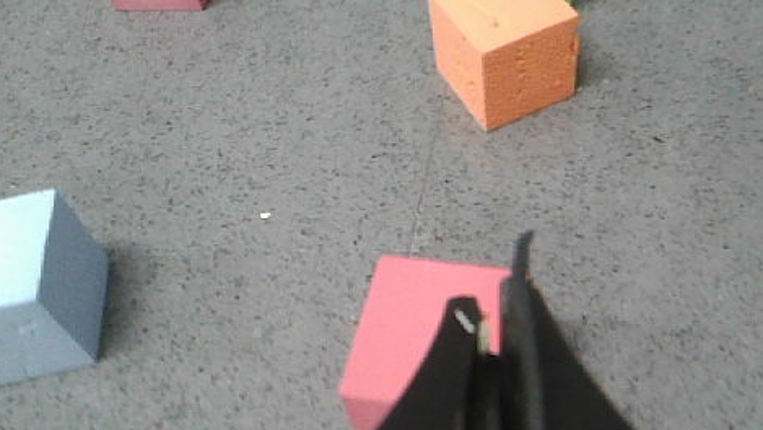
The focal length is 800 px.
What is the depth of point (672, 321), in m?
0.366
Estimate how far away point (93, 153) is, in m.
0.455
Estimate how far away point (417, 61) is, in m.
0.492
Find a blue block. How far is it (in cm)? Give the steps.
Pixel: (23, 284)
Endpoints: (37, 191), (37, 377)
Size in pixels = 377 - 191 = 186 px
True size ~ 8.2 cm
Distance from the camera = focal length * true size / size in pixels = 800 * 8.2 / 186 = 35.3 cm
